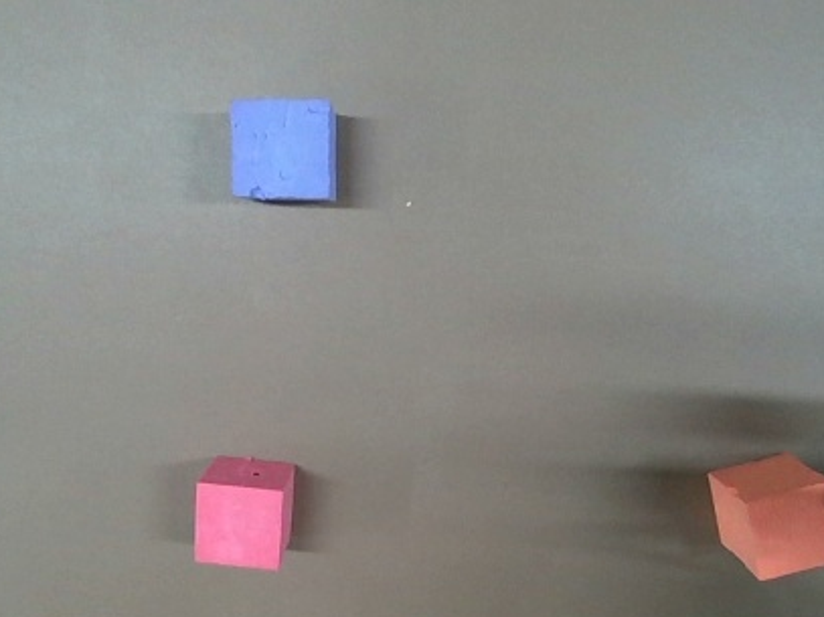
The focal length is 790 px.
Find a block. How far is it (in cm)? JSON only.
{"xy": [284, 138], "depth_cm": 48.3}
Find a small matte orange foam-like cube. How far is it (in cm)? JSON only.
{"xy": [774, 506], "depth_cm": 51.8}
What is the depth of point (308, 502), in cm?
59.5
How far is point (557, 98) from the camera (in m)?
0.526
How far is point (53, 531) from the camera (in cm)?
60.8
